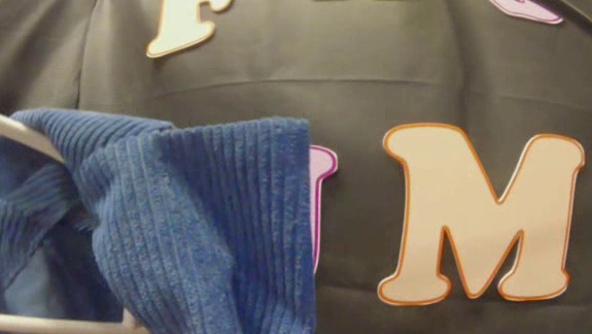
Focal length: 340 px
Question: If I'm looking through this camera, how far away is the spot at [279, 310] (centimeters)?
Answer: 9.1

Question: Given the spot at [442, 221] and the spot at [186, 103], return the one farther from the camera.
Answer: spot at [186, 103]

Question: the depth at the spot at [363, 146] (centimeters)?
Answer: 51.7

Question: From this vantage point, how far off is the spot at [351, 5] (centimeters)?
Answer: 58.9

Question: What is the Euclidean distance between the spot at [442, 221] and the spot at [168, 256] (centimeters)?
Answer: 45.2

